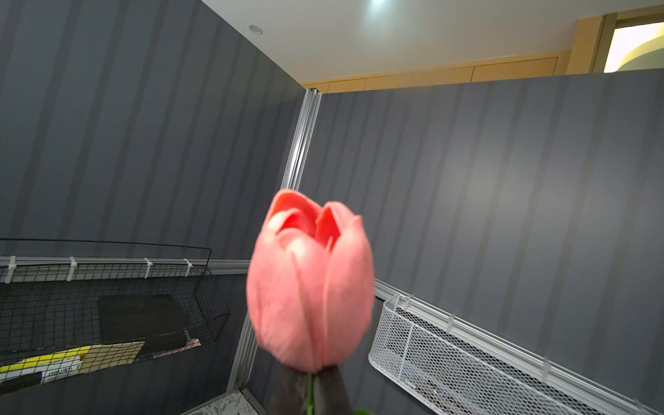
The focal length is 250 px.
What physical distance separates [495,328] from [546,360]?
73 millimetres

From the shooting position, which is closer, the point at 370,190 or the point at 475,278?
the point at 475,278

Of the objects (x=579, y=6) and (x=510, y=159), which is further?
(x=579, y=6)

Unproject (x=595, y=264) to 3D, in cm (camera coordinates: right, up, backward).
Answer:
(41.1, -8.3, -43.2)

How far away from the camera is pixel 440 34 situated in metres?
1.763

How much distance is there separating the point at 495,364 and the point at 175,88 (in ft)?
2.585

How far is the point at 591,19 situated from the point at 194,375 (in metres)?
2.364

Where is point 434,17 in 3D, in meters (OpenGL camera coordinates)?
(0.656, 1.147, -1.656)

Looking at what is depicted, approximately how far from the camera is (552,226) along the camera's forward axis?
0.466m

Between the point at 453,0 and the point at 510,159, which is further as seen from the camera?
the point at 453,0

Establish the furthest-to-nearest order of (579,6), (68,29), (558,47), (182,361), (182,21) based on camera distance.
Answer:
(558,47), (579,6), (182,361), (182,21), (68,29)

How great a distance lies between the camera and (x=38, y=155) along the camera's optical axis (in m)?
0.369

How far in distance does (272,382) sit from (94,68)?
2.740ft

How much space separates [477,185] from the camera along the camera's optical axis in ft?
1.773

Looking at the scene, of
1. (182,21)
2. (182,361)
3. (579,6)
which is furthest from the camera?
(579,6)

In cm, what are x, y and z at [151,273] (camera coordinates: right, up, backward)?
(-39.8, -13.4, -53.0)

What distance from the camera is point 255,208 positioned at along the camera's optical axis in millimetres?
742

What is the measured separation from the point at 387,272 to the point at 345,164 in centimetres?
30.3

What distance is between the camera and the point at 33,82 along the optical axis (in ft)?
1.149

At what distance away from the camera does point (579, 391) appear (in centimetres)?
41.3

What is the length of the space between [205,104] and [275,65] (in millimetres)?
245

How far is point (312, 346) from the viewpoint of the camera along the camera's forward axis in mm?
70

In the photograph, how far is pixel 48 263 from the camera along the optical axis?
1.306 ft
